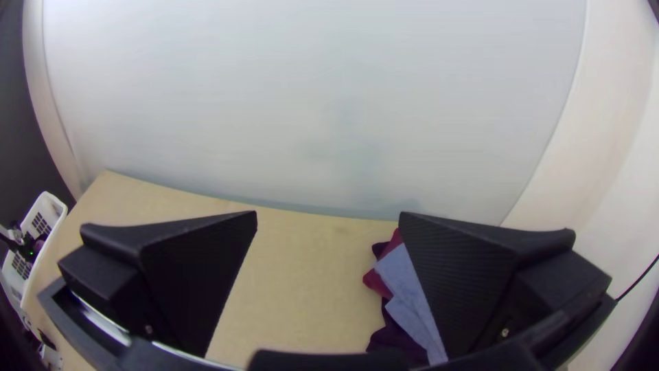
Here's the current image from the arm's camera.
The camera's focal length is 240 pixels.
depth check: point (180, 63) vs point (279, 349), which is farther point (180, 63)
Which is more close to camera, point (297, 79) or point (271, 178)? point (297, 79)
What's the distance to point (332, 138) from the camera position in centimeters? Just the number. 50.2
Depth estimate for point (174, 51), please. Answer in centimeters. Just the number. 39.0
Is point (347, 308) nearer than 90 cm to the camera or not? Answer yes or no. yes
